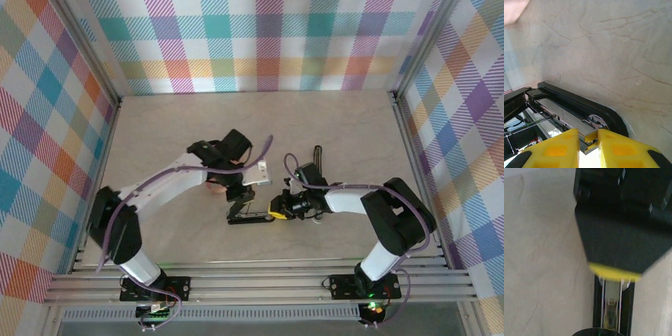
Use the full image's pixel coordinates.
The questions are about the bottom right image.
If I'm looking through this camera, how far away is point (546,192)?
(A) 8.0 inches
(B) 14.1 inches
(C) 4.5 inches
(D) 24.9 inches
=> A
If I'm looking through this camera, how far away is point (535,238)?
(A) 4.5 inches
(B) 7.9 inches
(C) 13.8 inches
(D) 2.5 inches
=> B
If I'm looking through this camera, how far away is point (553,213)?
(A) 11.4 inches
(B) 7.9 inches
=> B
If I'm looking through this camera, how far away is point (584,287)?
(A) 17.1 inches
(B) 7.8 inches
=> B
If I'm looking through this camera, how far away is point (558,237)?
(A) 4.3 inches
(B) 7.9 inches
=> B
